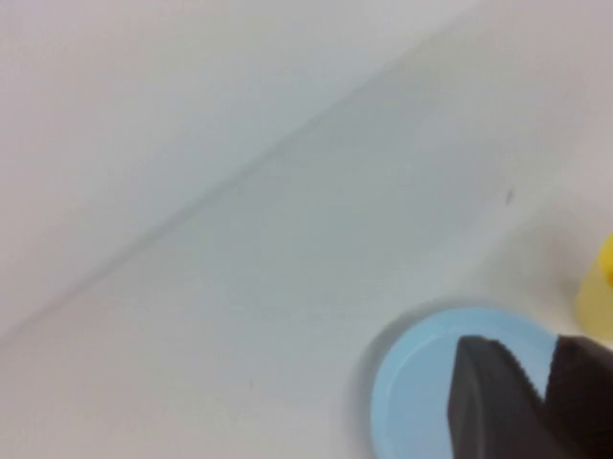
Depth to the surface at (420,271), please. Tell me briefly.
Estimated at 56.0 cm.
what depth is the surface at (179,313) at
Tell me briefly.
55.3 cm or so.
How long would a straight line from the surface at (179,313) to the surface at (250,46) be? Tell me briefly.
Estimated: 25.6 cm.
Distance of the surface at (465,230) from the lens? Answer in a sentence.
I'd say 58.1 cm.
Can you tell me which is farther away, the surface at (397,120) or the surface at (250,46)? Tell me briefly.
The surface at (397,120), I'd say.
